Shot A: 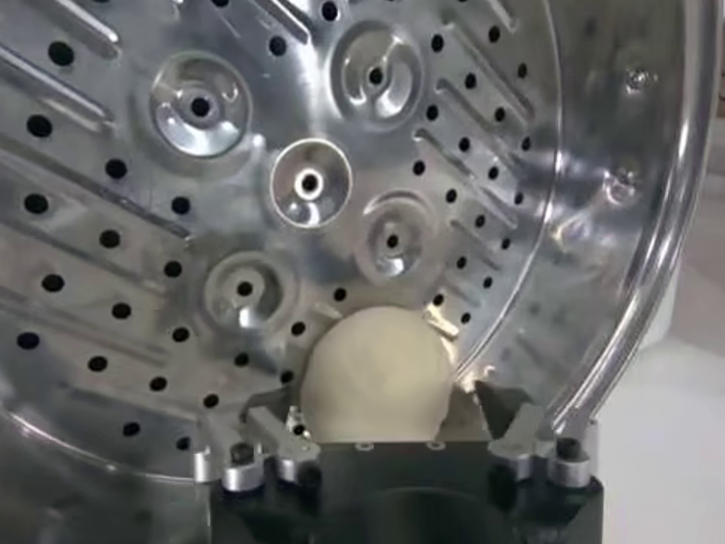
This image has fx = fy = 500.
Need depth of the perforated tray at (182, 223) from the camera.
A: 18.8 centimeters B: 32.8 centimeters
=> A
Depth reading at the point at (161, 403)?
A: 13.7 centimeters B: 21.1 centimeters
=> B
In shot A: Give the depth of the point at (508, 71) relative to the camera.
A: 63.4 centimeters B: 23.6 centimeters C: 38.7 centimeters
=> B
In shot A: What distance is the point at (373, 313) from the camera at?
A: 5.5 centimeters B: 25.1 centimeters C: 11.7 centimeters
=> B
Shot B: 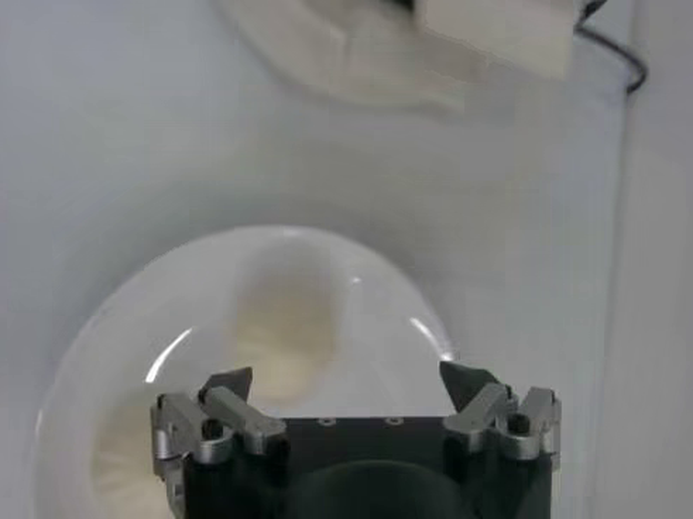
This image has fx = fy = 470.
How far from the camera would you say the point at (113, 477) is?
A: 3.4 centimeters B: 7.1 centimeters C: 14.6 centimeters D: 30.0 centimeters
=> D
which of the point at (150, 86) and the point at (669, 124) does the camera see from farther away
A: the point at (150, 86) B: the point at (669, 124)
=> B
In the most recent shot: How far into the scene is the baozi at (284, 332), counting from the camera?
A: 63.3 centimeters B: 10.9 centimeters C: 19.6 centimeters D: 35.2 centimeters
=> D
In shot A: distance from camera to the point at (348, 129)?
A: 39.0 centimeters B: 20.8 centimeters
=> B
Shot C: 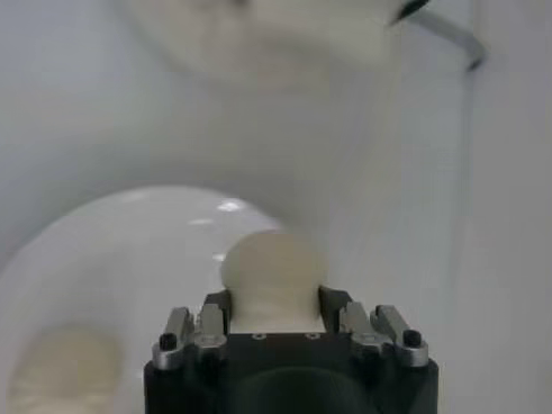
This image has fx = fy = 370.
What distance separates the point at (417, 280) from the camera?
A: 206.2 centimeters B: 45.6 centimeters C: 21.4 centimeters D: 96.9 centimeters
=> B
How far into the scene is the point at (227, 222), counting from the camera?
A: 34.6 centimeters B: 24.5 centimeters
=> A
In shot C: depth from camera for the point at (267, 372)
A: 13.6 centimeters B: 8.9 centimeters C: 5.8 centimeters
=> A
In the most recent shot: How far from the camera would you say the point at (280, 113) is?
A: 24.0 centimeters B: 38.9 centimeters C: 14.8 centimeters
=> B
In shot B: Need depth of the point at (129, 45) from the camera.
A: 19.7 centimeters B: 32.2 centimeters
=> B
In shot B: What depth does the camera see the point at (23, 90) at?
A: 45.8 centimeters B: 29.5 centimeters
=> B
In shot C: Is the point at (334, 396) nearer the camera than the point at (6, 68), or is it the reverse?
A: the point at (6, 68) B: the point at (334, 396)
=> B
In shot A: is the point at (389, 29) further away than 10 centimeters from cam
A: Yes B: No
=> A
